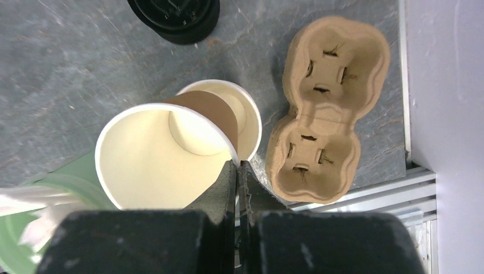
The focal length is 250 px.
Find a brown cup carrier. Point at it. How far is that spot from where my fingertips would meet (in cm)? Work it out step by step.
Where the fingertips would meet: at (238, 165), depth ~ 15.0 cm
Brown cup carrier: at (338, 54), depth ~ 30.3 cm
Ahead = object depth - fingertip depth = 30.3 - 15.0 = 15.3 cm
Right of the fingertips ~ 12.2 cm
Down from the fingertips ~ -11.9 cm
Straight-line distance = sqrt(ahead**2 + right**2 + down**2) = sqrt(15.3**2 + 12.2**2 + (-11.9)**2) = 22.9 cm
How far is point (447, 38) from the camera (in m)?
0.323
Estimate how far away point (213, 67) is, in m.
0.337
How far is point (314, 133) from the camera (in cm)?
29.8
